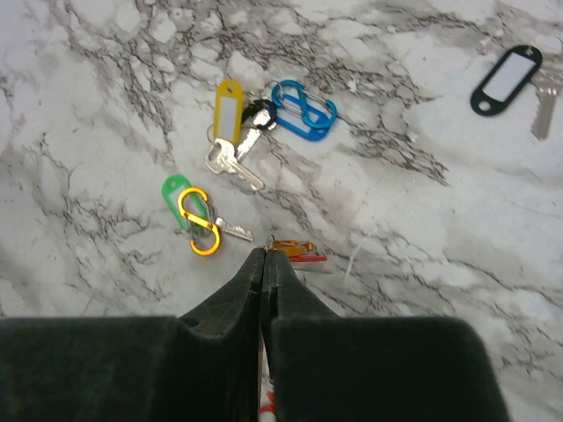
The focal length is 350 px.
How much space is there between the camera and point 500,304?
196mm

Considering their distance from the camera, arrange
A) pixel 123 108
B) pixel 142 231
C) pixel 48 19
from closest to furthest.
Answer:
pixel 142 231
pixel 123 108
pixel 48 19

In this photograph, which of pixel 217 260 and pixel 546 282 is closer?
pixel 546 282

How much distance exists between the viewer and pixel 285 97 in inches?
9.78

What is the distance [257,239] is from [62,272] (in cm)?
17.5

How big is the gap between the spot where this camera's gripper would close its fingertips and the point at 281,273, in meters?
0.04

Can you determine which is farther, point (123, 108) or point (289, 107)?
point (123, 108)

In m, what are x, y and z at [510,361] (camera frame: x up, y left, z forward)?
(-0.083, -0.127, 0.191)

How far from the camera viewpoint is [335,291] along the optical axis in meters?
0.22

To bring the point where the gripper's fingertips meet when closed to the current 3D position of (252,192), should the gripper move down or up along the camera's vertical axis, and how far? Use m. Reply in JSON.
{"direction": "up", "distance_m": 0.033}

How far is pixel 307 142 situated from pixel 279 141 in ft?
0.07

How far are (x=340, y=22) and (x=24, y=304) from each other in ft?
1.13

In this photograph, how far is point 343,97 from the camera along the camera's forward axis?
24.0cm

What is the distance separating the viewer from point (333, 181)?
9.19 inches

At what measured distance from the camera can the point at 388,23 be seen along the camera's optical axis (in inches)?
9.40

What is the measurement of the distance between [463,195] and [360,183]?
2.46 inches

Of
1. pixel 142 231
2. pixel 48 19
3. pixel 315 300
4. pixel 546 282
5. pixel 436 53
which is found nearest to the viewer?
pixel 315 300

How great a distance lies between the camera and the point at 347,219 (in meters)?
0.23

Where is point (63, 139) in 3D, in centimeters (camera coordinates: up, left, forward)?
(6.6, 19.6, 30.6)

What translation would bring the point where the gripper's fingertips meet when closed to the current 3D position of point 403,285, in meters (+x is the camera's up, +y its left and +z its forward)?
(-0.026, -0.081, 0.063)

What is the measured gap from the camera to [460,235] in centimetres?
20.7

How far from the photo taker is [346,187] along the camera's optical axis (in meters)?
0.23

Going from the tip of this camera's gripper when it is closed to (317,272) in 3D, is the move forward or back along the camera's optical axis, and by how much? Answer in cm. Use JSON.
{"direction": "forward", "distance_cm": 7.8}

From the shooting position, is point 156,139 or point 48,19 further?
point 48,19

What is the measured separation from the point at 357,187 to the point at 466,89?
9.2 centimetres

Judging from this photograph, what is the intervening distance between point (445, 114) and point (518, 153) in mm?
48

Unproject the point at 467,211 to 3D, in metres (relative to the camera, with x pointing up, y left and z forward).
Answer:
(0.001, -0.111, 0.208)
